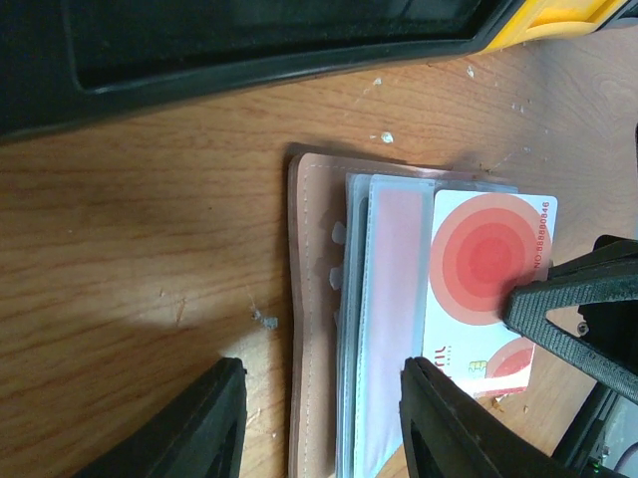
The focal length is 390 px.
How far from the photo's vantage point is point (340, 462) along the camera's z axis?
11.8cm

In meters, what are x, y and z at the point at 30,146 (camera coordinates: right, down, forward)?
(-0.048, -0.016, 0.065)

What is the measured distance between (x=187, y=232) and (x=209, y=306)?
0.018m

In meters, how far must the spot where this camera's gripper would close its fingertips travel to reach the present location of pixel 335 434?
0.039

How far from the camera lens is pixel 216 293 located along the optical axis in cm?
9.2

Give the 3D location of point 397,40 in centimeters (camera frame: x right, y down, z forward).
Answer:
(1.7, -4.1, 7.9)

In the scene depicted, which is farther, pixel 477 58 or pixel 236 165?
pixel 477 58

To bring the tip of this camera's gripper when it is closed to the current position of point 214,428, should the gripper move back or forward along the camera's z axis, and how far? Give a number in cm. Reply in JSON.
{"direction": "back", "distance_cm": 1.9}

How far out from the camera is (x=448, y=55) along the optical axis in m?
0.096

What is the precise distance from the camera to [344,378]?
0.114m

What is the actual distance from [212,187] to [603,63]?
38.4cm

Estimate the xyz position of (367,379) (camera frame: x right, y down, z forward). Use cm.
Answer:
(1.5, 4.2, 11.7)

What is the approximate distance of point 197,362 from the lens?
9.1cm

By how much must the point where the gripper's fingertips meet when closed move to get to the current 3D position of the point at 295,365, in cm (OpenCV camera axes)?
(-0.7, 0.1, 1.6)

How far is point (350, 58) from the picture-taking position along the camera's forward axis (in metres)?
0.070

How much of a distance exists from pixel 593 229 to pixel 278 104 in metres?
0.379

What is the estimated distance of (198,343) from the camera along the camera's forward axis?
9.0 cm

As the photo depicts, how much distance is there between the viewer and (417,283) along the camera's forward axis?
130 millimetres

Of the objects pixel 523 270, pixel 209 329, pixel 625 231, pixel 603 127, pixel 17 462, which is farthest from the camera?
pixel 625 231

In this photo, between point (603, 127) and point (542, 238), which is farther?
point (603, 127)

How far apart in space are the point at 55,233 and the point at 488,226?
13.5 centimetres

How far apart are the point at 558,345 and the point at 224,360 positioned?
135 millimetres

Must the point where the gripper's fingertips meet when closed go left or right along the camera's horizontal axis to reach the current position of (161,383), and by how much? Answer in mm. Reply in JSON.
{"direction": "left", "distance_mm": 35}

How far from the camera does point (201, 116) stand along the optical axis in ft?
0.280

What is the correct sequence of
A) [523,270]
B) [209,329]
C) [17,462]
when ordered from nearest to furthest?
[17,462], [209,329], [523,270]

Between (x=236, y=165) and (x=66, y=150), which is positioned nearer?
(x=66, y=150)

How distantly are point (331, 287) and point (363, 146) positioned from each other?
0.150 ft
